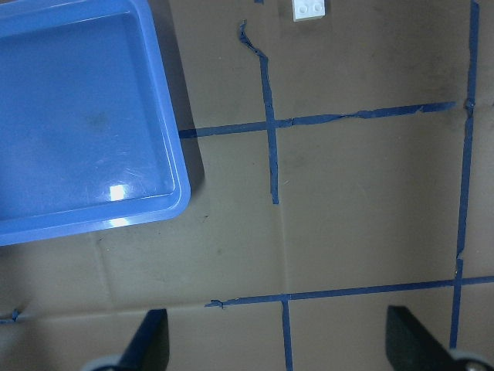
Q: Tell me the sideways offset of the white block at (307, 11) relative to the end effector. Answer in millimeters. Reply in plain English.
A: Lining my fingers up with the white block at (307, 11) takes a sideways move of 50mm to the right.
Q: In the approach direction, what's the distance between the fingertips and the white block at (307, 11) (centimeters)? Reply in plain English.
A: Along the gripper's pointing direction, the white block at (307, 11) lies ahead of the fingertips by 24cm.
